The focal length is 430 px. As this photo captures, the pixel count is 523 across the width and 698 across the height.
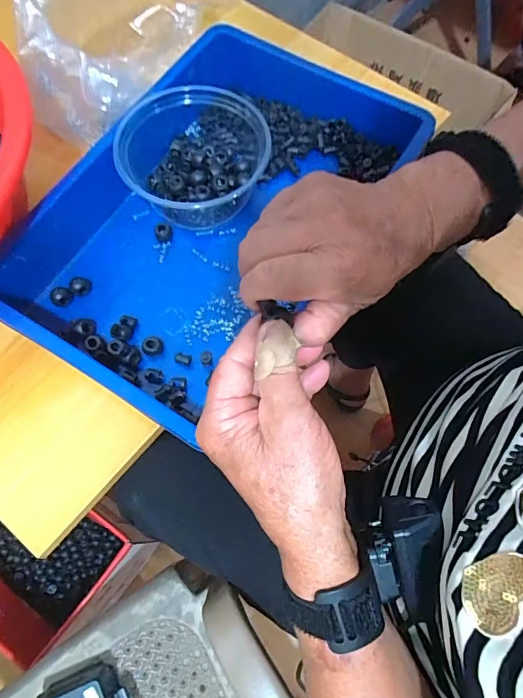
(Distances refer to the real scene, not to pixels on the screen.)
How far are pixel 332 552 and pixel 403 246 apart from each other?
16.9 cm

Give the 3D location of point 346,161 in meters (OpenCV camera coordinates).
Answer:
(0.085, -0.186, 0.458)

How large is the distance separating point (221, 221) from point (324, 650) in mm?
364

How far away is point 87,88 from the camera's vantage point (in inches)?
15.89

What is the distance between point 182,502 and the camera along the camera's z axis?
35.3 cm

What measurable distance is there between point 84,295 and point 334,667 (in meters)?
0.36

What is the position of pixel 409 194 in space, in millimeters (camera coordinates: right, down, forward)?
(85, -86, 258)

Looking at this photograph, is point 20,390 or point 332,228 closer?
point 332,228

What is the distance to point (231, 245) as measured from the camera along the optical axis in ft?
1.42

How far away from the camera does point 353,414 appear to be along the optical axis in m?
0.89

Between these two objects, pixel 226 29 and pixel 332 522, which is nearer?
pixel 332 522

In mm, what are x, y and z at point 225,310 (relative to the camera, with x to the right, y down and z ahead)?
(-34, -33, 394)

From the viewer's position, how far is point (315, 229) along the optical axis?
0.22m

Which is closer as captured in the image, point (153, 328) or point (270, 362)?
point (270, 362)

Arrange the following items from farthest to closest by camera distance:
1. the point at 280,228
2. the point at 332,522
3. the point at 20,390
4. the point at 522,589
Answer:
the point at 20,390 > the point at 280,228 > the point at 332,522 > the point at 522,589

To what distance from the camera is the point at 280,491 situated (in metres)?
0.20

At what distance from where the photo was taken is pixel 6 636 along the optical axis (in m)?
0.55

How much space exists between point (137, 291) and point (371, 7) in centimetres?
150.5

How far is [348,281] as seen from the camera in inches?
8.80

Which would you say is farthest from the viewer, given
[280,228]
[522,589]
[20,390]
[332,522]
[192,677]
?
[192,677]

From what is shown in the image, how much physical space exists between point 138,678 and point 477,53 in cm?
177.0

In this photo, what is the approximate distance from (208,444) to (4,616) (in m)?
0.61

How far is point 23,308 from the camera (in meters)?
0.38
